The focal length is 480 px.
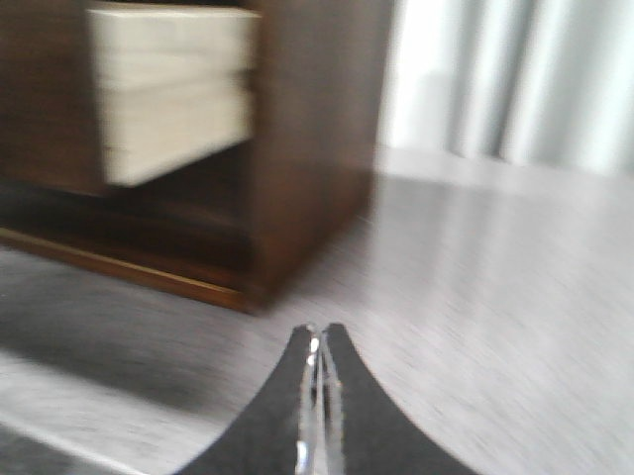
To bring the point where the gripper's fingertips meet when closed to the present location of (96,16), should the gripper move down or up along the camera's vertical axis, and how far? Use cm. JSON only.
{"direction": "up", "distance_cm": 9.8}

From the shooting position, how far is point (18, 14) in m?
0.158

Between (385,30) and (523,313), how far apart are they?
0.857ft

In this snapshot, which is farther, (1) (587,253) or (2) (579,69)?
(2) (579,69)

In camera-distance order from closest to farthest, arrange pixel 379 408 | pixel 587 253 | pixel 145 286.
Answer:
pixel 379 408
pixel 145 286
pixel 587 253

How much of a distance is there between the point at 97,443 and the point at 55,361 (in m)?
0.069

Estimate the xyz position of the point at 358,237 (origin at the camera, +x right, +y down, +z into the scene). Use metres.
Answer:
(0.032, 0.009, 0.419)

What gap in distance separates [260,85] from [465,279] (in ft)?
0.676

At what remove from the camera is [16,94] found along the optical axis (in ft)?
0.559

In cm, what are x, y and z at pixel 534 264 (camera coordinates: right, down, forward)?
(16.9, 3.0, 38.7)

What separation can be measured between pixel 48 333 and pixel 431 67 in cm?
58.6

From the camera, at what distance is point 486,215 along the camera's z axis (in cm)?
48.6

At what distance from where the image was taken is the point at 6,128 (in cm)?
17.8

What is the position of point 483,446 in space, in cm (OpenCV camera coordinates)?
(7.2, 9.7, 21.6)

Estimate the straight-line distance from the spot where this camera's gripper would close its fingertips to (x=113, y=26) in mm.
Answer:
126

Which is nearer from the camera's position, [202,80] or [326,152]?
[202,80]

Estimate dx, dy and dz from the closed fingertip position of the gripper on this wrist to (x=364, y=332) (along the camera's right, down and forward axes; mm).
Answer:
(25, 31, 174)

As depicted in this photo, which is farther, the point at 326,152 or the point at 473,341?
the point at 326,152

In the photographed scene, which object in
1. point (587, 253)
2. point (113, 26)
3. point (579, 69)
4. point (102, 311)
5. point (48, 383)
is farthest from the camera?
point (579, 69)

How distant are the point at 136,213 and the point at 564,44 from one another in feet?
1.852

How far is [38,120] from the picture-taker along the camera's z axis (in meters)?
0.172

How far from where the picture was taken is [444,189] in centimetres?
56.0

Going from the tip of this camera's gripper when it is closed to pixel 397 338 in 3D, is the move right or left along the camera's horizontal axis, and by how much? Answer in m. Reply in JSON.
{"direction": "right", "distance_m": 0.044}

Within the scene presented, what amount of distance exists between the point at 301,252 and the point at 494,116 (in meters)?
0.452

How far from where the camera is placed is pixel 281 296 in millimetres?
324

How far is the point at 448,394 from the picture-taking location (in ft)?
0.802

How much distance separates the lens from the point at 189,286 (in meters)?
0.312
